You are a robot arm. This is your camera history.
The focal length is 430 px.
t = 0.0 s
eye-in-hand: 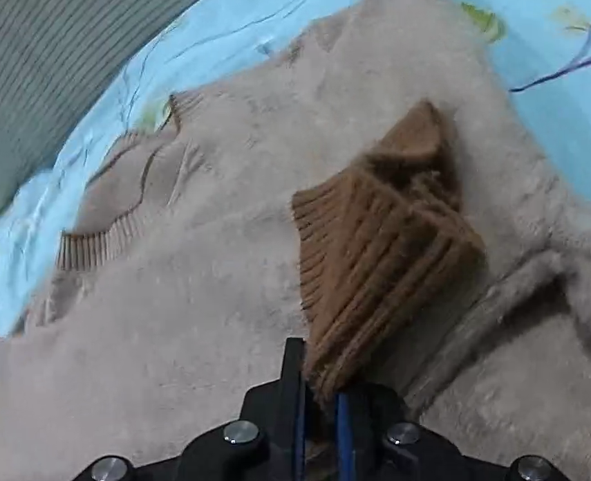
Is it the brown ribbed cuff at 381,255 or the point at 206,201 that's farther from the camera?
The point at 206,201 is further.
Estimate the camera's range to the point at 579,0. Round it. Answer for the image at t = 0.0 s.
Close to 0.11 metres.
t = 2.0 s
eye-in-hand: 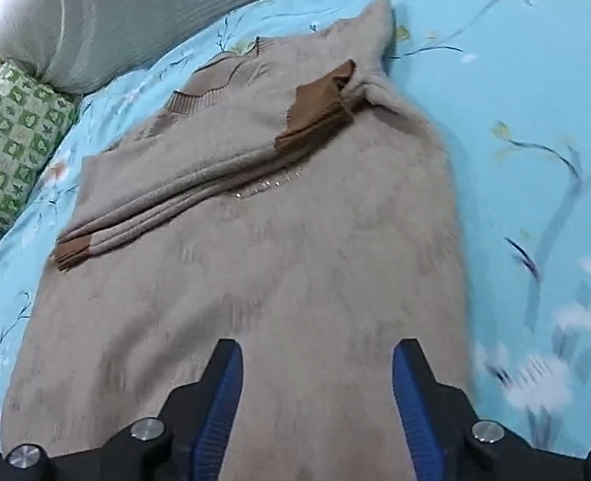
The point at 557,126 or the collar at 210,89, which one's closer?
The point at 557,126 is nearer the lens.
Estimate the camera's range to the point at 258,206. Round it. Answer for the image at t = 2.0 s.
The depth is 0.32 metres.
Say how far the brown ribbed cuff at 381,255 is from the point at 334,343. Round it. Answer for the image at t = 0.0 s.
Around 0.02 metres, point to point.
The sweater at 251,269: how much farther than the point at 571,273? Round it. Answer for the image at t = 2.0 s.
0.13 metres farther.
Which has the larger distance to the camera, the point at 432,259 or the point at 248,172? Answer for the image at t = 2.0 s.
The point at 248,172, it's more distant.
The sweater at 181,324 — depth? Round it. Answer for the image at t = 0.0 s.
The camera is 0.19 metres from the sweater at 181,324.
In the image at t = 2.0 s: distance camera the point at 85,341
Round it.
Close to 0.30 metres.
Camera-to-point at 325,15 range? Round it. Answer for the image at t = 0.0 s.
0.23 metres.
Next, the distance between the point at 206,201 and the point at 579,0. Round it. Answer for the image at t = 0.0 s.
Approximately 0.19 metres.
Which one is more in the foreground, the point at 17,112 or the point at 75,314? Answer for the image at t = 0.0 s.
Pretty sure it's the point at 75,314.
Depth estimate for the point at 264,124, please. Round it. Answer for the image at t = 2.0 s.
Its depth is about 0.37 metres.
